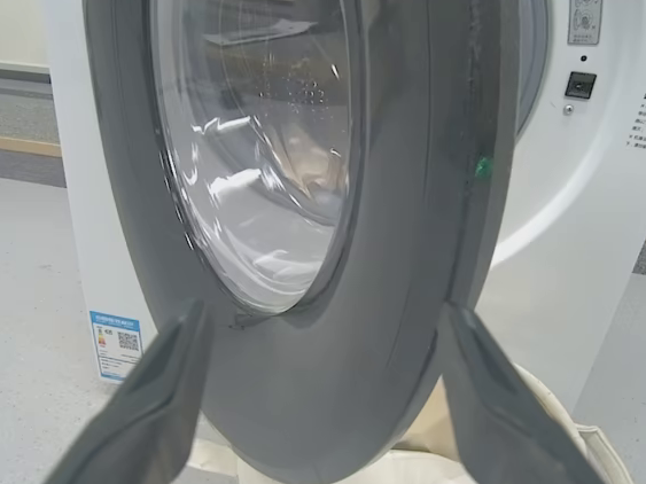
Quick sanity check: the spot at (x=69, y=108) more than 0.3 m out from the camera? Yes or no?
Yes

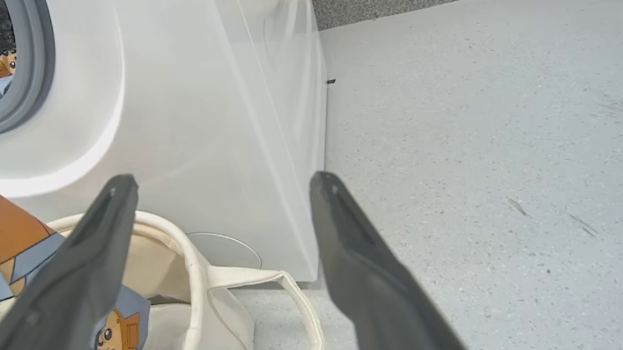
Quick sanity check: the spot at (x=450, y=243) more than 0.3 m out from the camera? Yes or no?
Yes

